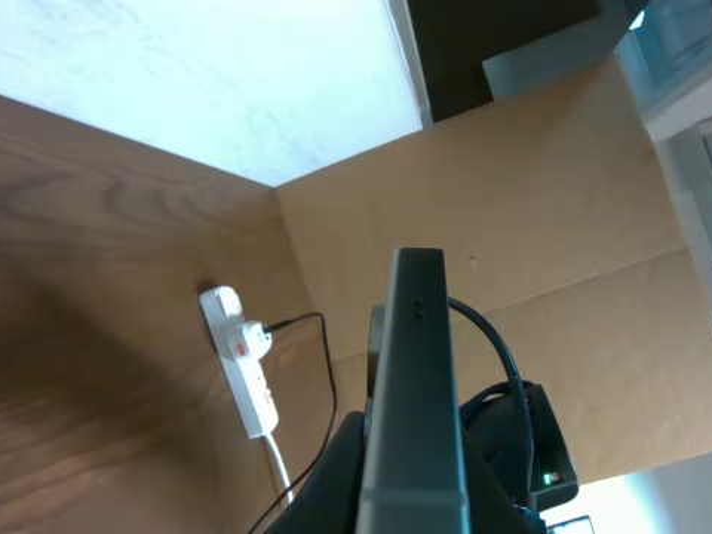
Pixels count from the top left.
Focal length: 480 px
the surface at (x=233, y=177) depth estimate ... 90cm
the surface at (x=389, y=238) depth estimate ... 103cm
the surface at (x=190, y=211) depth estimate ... 71cm
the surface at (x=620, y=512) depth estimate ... 325cm
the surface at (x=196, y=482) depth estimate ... 53cm
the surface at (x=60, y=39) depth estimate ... 41cm
